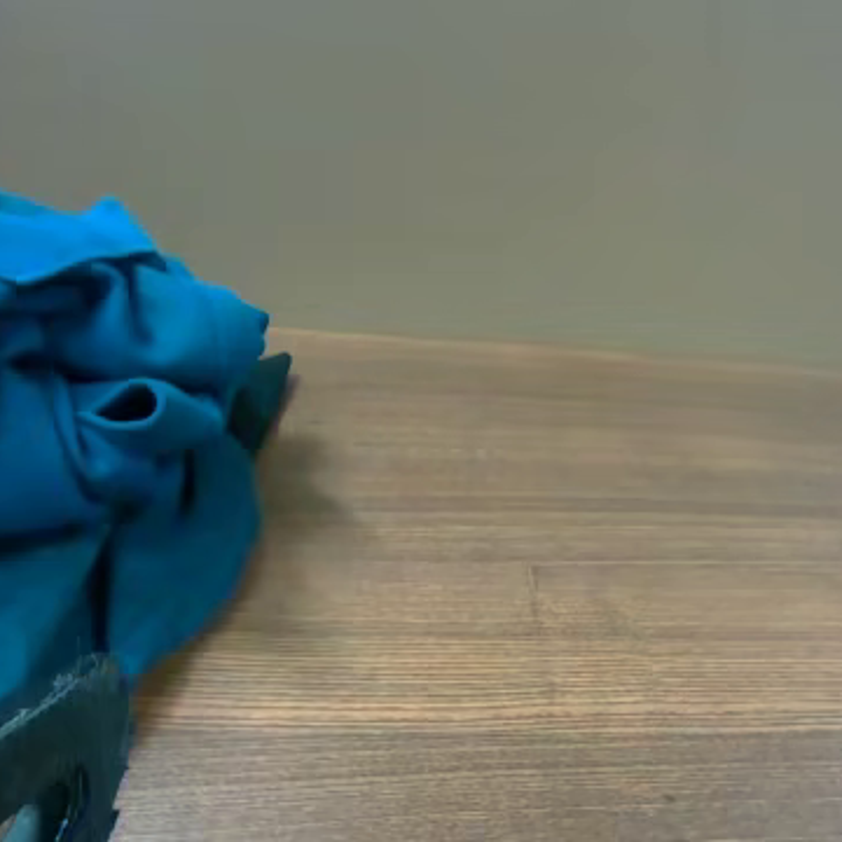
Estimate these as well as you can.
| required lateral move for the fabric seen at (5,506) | left |
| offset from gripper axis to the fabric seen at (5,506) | 165 millimeters left / 63 millimeters down |
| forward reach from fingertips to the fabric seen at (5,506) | 141 millimeters |
